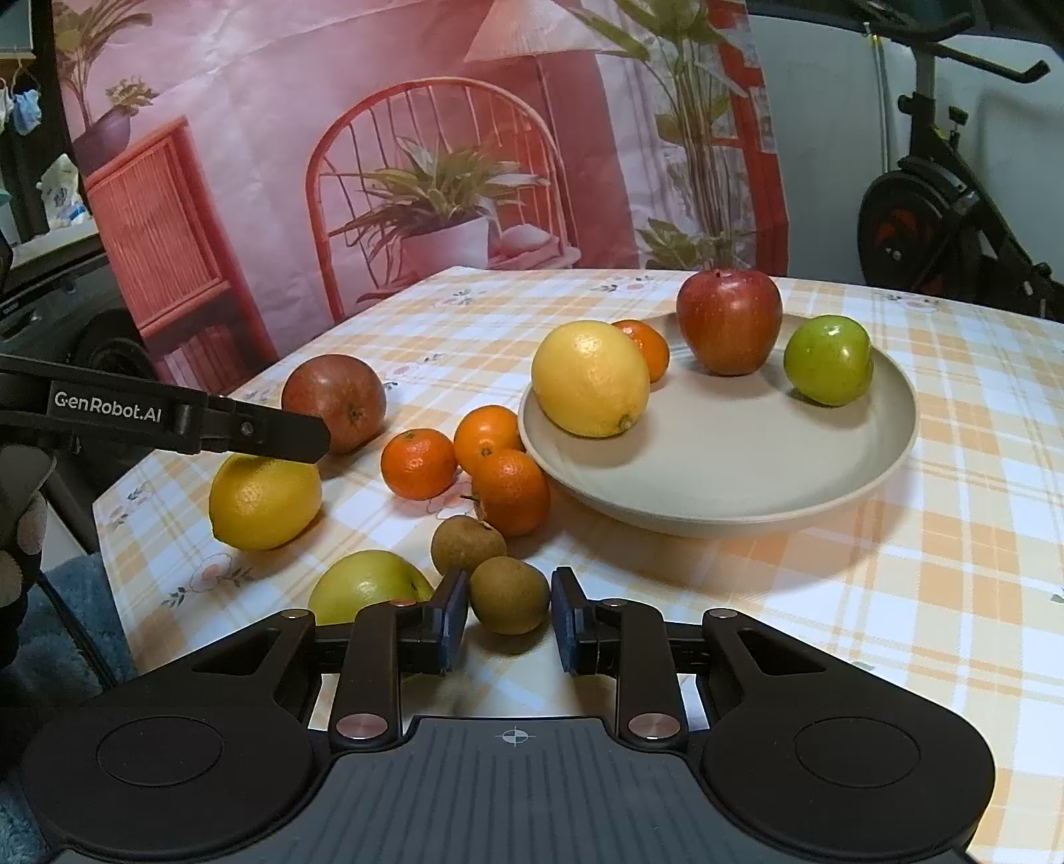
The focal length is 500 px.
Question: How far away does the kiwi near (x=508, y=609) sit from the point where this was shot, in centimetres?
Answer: approximately 13.2 cm

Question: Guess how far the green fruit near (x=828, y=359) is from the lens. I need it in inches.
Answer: approximately 7.6 in

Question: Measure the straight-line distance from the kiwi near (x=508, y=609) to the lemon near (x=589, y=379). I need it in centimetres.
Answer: approximately 12.0 cm

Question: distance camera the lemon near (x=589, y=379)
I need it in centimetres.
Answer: approximately 21.6 cm

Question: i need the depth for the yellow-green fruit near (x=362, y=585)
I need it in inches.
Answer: approximately 5.8 in

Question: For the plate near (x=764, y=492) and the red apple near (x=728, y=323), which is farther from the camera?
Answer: the red apple

